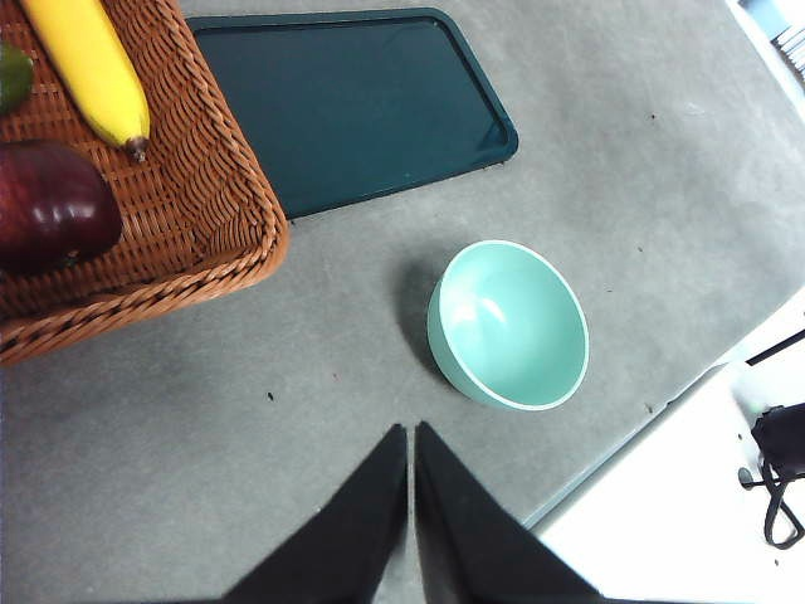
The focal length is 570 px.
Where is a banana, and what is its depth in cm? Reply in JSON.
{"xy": [88, 64], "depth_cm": 31.7}
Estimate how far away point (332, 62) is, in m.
0.459
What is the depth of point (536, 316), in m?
0.431
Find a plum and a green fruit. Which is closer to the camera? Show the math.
Plum: pixel (54, 205), depth ≈ 26.6 cm
Green fruit: pixel (14, 76), depth ≈ 29.5 cm
Comparison: 26.6 < 29.5
Closer: plum
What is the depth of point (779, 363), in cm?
59.6
